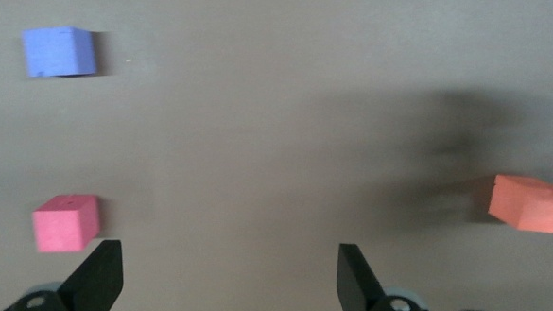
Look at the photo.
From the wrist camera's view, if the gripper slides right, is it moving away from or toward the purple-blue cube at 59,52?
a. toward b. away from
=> b.
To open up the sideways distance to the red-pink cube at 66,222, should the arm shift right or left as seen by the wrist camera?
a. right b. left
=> a.
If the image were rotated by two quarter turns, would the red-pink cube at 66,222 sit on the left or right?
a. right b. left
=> a.
